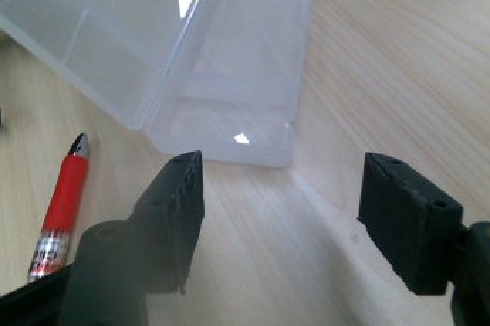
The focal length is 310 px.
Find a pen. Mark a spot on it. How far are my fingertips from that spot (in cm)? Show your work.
Where the fingertips would meet: pixel (279, 173), depth ~ 11.2 cm
Pen: pixel (47, 262), depth ~ 12.9 cm
Forward = object depth - fingertip depth = 12.9 - 11.2 = 1.7 cm
Right of the fingertips ~ -9.6 cm
Down from the fingertips ~ 3.9 cm
Straight-line distance = sqrt(forward**2 + right**2 + down**2) = sqrt(1.7**2 + (-9.6)**2 + 3.9**2) = 10.5 cm
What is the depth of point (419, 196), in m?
0.073
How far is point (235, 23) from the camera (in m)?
0.218
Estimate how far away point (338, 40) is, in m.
0.202
